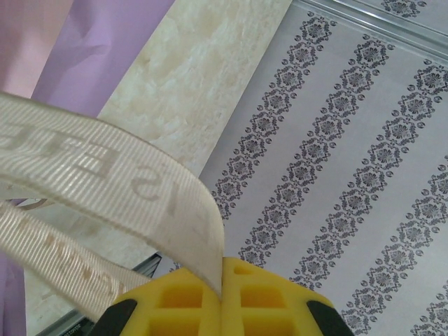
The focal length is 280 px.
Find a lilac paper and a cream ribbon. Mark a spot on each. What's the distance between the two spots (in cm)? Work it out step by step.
Lilac paper: pixel (105, 33), depth: about 12.7 cm
Cream ribbon: pixel (73, 160), depth: about 6.1 cm
Difference across the image: about 6.5 cm
Depth difference = 12.7 - 6.1 = 6.6 cm
Straight-line distance = sqrt(difference across the image^2 + depth difference^2) = sqrt(6.5^2 + 6.6^2) = 9.3 cm
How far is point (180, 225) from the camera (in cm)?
6.7
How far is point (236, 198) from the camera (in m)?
0.680
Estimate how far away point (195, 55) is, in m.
0.343
